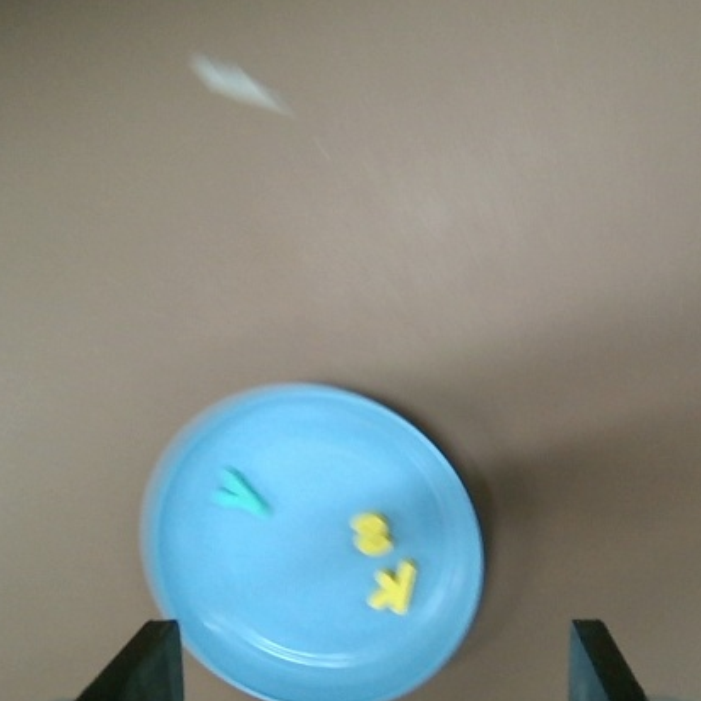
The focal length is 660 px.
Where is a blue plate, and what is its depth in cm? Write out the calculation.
Location: (314, 540)
Edges: (143, 548), (481, 548)
Size in the image = 481 - 143 = 338 px
Real size ≈ 19.8 cm
Depth = focal length * real size / size in the image = 660 * 19.8 / 338 = 38.7 cm
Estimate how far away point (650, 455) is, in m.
0.372
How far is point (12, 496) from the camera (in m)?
0.414
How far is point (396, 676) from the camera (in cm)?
38.8
